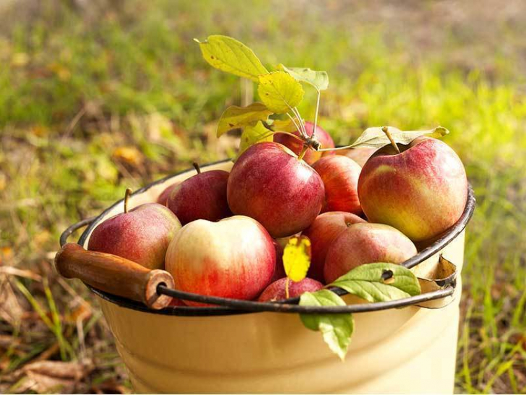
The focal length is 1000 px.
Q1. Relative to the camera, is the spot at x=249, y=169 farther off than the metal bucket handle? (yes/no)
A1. Yes

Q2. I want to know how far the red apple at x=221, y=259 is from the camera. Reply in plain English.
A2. Relative to the camera, the red apple at x=221, y=259 sits at a depth of 26.9 in.

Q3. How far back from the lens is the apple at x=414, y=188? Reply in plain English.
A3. In this image, the depth of the apple at x=414, y=188 is roughly 28.8 in.

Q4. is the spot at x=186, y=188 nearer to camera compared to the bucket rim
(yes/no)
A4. No

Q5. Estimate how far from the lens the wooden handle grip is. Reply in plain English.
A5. The estimated depth of the wooden handle grip from the camera is 26.3 in.

